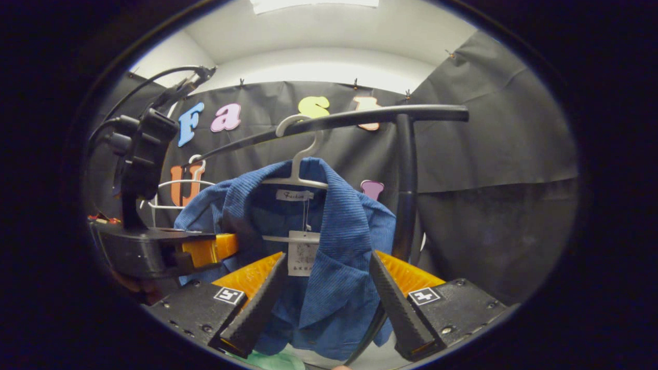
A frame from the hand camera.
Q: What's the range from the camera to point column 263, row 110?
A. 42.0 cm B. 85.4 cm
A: B. 85.4 cm
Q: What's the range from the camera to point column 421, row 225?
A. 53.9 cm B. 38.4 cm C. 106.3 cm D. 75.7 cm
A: D. 75.7 cm
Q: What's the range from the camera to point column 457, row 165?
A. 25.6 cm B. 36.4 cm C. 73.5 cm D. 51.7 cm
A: D. 51.7 cm
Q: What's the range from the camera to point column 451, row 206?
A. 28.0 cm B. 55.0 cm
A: B. 55.0 cm
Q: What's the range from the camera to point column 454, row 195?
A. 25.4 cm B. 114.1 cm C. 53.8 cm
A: C. 53.8 cm
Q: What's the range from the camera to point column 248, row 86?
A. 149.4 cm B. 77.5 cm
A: B. 77.5 cm
